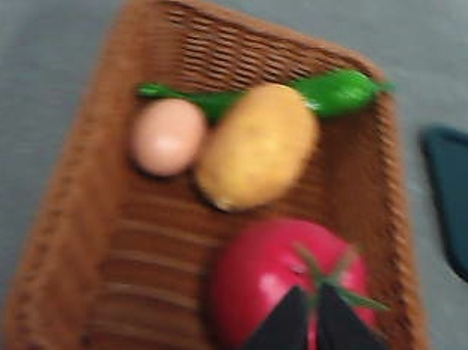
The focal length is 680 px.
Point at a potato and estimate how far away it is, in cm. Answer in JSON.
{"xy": [260, 148], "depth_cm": 38.6}
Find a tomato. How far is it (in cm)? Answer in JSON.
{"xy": [260, 267], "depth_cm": 31.9}
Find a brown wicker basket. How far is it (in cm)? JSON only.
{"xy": [108, 331], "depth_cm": 34.0}
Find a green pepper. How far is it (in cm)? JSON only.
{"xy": [336, 93], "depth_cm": 47.0}
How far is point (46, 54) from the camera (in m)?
0.474
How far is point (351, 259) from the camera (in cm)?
33.8
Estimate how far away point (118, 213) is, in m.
0.388
